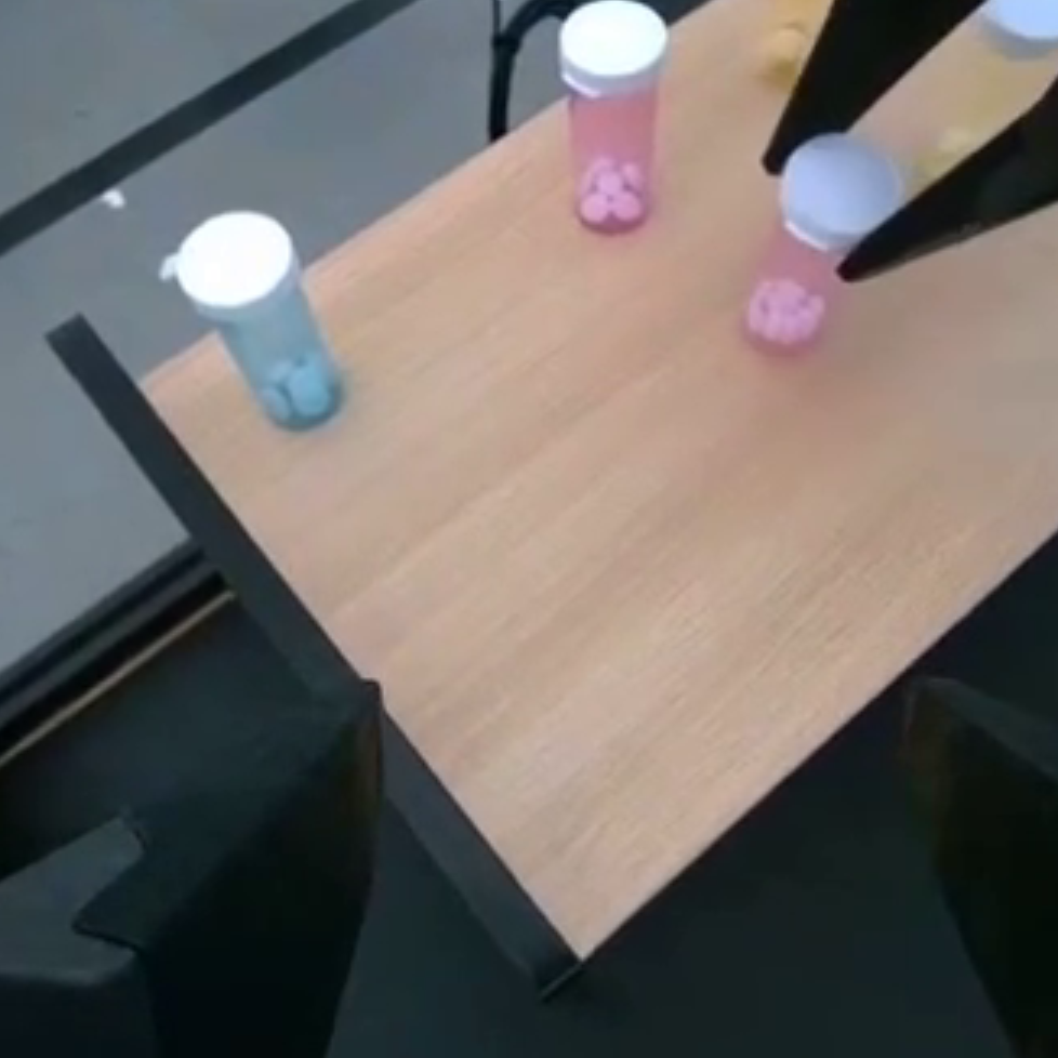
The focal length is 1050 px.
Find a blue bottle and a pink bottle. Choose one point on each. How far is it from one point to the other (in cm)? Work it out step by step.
Blue bottle: at (235, 264), depth ~ 23.6 cm
Pink bottle: at (611, 40), depth ~ 25.6 cm
Difference in the image plane ~ 10.5 cm
Depth difference = 25.6 - 23.6 = 2.0 cm
Straight-line distance = sqrt(difference in the image plane**2 + depth difference**2) = sqrt(10.5**2 + 2.0**2) = 10.7 cm
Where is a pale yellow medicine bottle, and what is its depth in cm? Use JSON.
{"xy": [1036, 14], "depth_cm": 25.2}
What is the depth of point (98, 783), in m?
0.402
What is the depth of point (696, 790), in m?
0.245
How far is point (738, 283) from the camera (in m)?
0.300
